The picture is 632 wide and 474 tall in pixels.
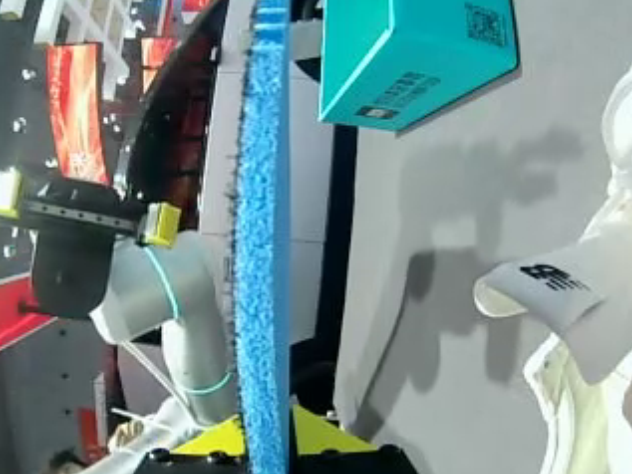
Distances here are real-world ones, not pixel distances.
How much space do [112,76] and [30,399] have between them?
548.7 cm

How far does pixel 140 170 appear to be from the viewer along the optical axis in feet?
8.307

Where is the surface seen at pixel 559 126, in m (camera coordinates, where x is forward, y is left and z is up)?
(0.314, -0.212, 0.097)

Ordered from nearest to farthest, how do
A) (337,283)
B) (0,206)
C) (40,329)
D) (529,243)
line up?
(0,206), (529,243), (337,283), (40,329)

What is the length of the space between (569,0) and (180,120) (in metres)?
2.619

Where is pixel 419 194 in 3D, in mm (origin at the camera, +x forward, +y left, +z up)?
(620, -155, 65)

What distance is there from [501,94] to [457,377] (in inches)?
12.52

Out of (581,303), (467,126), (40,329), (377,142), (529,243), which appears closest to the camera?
(581,303)

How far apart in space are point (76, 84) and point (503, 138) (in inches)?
267.39

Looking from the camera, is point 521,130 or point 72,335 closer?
point 521,130

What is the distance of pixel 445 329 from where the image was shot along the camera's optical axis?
503 mm

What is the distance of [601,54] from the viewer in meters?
0.254

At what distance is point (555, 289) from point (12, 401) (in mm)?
7667

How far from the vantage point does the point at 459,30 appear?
353mm

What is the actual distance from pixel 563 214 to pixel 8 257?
724.1 cm

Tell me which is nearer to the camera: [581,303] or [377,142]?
[581,303]

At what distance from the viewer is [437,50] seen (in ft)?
1.216

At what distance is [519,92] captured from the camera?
37.2 cm

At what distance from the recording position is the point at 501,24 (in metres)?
0.360

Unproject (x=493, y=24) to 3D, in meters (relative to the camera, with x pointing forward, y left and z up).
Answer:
(0.358, -0.181, 0.211)

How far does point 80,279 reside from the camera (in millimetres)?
296

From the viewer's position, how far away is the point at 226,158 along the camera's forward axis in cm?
255.3

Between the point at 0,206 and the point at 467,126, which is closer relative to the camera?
the point at 0,206
